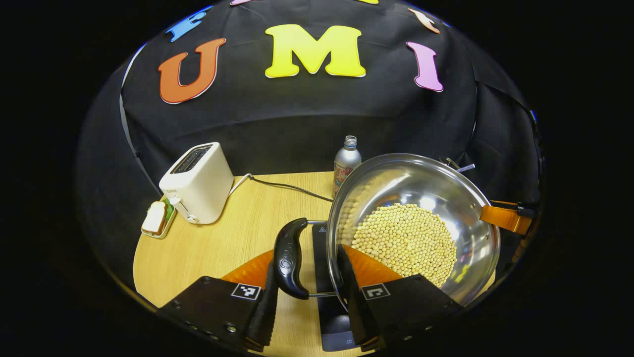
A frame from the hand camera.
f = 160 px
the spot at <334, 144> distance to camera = 52.9 cm.
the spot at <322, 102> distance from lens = 43.4 cm.
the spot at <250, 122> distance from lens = 44.4 cm.
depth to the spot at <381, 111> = 46.1 cm.
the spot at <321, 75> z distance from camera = 37.2 cm.
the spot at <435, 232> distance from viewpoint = 17.1 cm.
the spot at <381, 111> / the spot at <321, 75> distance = 24.2 cm.
